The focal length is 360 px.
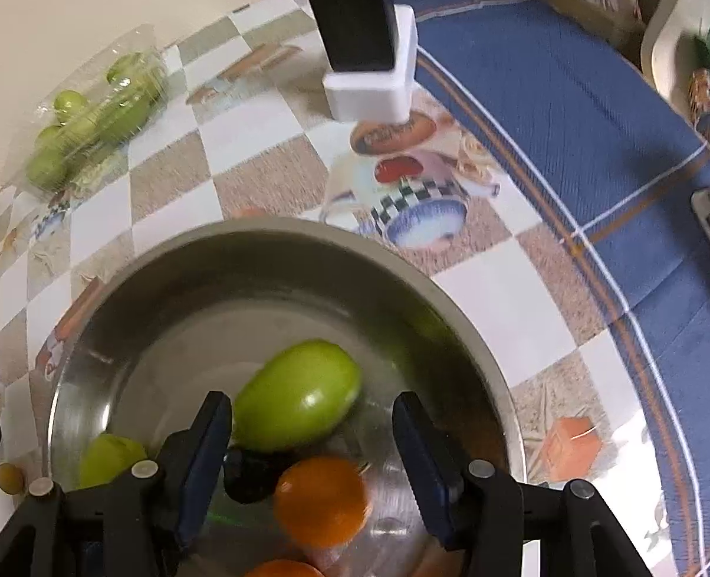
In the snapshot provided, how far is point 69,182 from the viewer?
251mm

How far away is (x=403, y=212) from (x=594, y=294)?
0.345 ft

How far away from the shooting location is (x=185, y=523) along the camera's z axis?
0.060 metres

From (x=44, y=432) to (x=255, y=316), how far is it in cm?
14.4

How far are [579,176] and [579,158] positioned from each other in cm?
1.4

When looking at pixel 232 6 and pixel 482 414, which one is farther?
pixel 232 6

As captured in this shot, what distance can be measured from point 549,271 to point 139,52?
0.394m

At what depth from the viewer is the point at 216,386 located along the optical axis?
6.35 inches

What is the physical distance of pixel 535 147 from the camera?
182mm

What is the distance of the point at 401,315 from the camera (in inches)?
5.57

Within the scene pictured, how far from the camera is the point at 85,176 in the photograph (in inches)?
9.70

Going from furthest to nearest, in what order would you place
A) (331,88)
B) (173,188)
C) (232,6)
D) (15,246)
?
(232,6)
(15,246)
(173,188)
(331,88)

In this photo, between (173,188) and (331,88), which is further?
(173,188)

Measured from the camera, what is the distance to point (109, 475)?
12.0cm

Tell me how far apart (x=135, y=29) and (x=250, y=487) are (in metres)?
0.405

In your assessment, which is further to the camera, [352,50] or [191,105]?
[191,105]

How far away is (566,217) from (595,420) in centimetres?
10.0

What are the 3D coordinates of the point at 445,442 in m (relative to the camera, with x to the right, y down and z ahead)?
(0.025, 0.041, 0.088)

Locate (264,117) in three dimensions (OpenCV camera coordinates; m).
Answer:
(-0.059, -0.119, 0.224)

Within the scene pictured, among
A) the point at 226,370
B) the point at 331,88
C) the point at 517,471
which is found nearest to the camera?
the point at 517,471

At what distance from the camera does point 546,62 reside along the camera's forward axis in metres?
0.208

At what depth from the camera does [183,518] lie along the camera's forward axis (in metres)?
0.059

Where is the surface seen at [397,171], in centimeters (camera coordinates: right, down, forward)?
(2.4, -6.3, 18.8)
